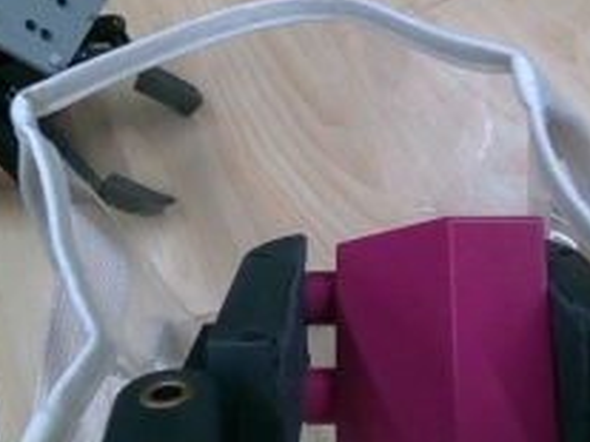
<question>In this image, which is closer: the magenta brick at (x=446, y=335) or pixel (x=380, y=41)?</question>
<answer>The magenta brick at (x=446, y=335).</answer>
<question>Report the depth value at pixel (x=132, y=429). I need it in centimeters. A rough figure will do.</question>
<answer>6 cm.</answer>
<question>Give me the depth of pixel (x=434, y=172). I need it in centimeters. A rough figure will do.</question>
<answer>38 cm.</answer>
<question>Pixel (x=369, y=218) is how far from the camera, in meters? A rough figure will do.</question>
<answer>0.37 m.</answer>
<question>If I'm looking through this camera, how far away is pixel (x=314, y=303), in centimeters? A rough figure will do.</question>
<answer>11 cm.</answer>
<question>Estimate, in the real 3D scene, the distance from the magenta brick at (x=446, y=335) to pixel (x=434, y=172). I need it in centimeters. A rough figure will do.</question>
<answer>31 cm.</answer>
